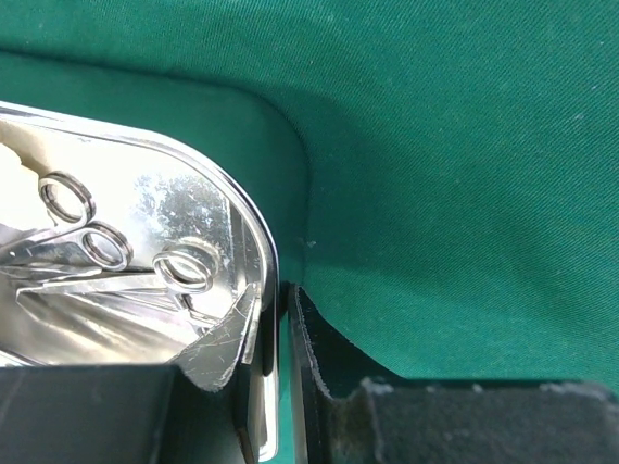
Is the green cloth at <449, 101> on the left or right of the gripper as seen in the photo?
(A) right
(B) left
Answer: A
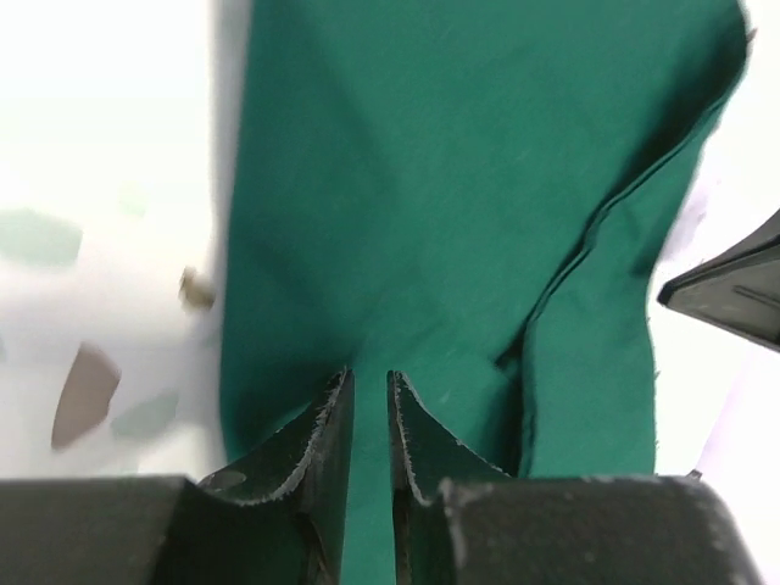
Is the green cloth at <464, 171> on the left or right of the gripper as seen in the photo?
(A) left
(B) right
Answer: B
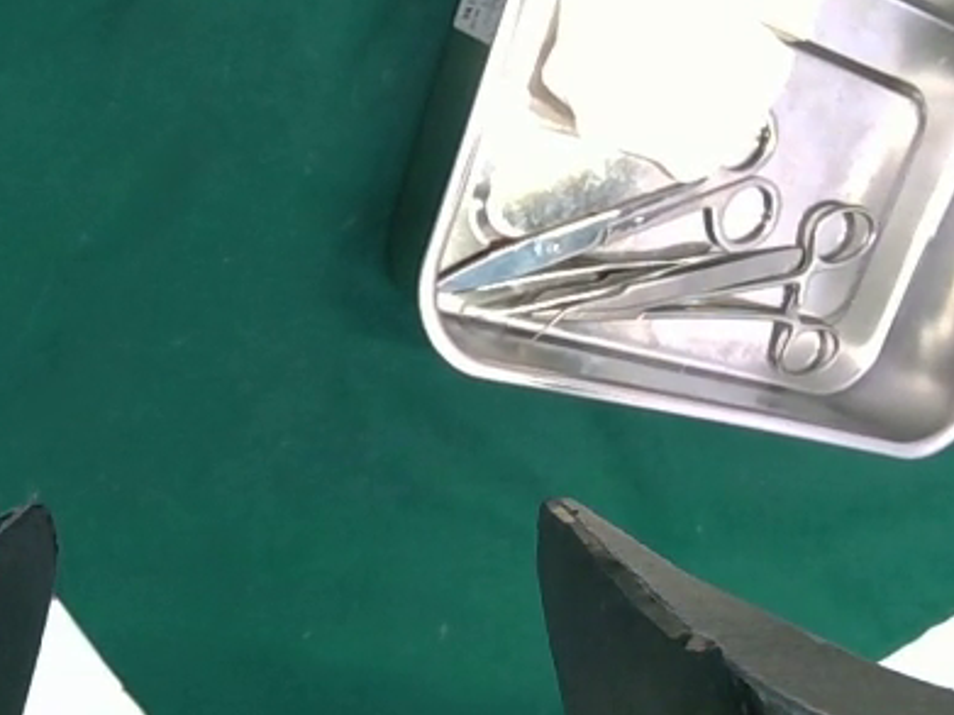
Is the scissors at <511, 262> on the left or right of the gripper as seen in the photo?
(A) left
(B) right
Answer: B
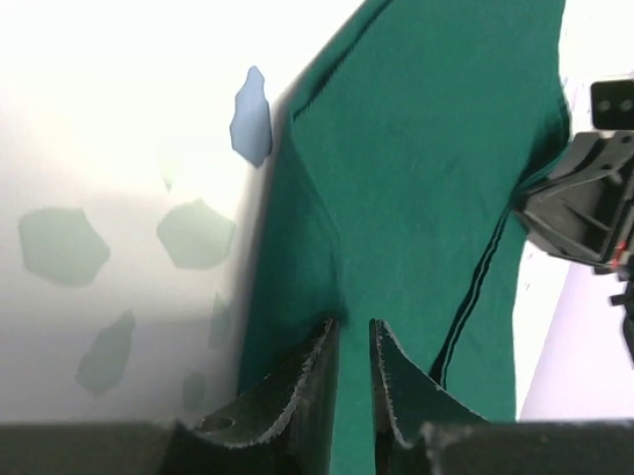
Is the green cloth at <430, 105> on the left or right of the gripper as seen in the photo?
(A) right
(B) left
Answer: A
